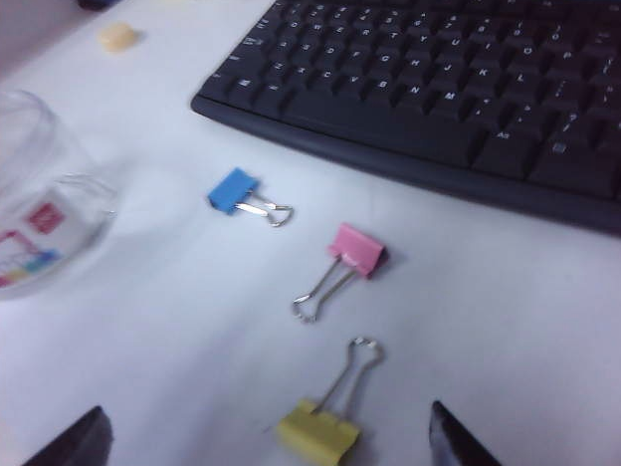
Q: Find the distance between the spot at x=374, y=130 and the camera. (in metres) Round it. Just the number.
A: 0.23
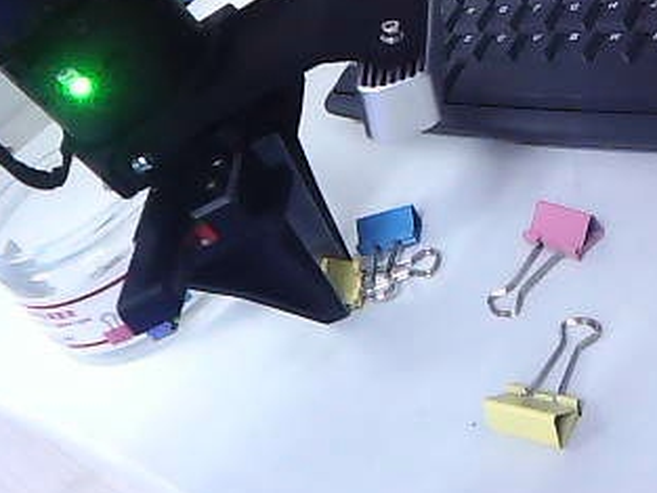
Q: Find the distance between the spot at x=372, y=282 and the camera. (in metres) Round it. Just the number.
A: 0.38
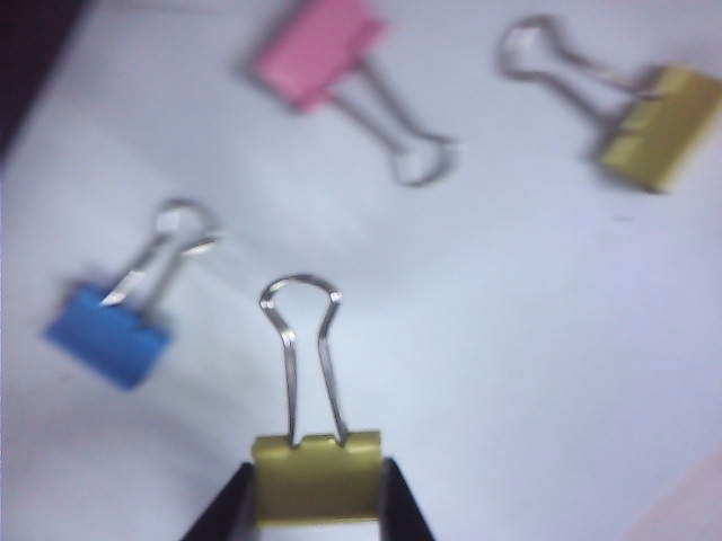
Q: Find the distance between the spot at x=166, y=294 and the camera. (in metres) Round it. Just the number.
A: 0.13
